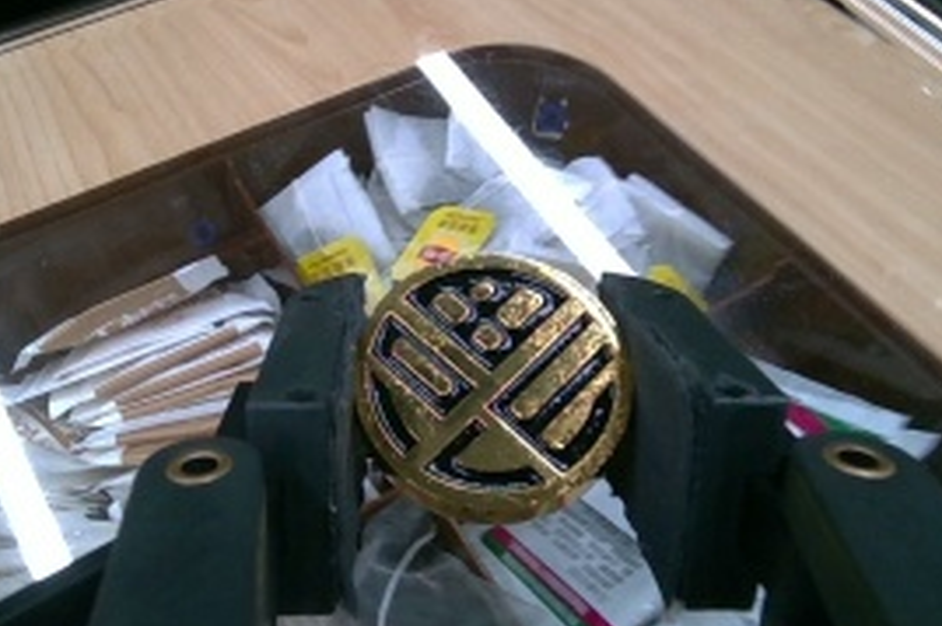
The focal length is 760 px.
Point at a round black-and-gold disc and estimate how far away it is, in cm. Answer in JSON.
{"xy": [492, 403], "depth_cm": 8.7}
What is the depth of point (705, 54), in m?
0.372
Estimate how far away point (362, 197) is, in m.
0.252
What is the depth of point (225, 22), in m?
0.393
